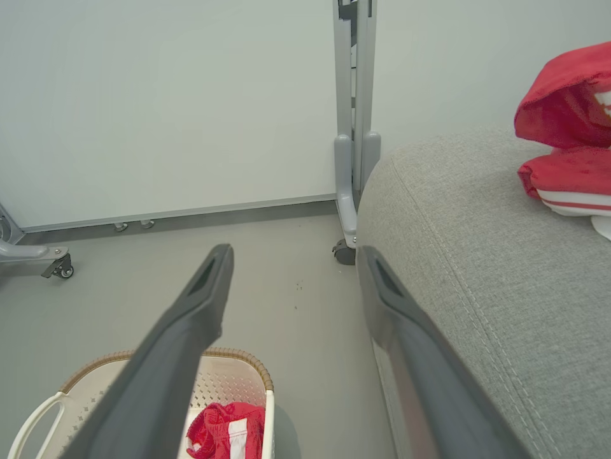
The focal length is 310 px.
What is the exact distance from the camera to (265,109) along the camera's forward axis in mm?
685

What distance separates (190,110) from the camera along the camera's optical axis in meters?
0.675

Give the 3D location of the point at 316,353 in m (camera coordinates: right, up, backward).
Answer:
(0.019, -0.223, -0.562)

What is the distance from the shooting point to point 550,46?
2.088ft

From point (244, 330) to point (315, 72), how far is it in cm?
54.5

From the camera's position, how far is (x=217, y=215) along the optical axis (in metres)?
0.922

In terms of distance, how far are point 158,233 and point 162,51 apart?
0.489 m

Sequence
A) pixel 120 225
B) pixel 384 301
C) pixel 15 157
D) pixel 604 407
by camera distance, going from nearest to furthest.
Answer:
1. pixel 384 301
2. pixel 604 407
3. pixel 15 157
4. pixel 120 225

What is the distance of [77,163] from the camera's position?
2.393 ft

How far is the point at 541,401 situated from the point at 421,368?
0.567 ft

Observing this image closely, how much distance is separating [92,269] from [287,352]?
0.593 meters

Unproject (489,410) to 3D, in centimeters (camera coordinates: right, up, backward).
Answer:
(3.4, -3.3, -5.9)

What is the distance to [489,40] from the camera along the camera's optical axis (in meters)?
0.626

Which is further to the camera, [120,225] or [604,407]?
[120,225]

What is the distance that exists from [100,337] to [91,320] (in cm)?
6.5

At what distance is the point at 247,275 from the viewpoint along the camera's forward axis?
0.722m

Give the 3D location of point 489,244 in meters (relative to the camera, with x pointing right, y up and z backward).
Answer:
(0.151, -0.013, -0.267)

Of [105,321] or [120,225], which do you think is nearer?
[105,321]

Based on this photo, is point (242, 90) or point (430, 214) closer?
point (430, 214)

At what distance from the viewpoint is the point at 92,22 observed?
558 mm

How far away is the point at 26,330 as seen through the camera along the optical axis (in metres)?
0.650

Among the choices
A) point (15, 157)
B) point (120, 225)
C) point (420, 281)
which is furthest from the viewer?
point (120, 225)

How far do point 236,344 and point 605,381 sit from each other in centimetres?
52.6
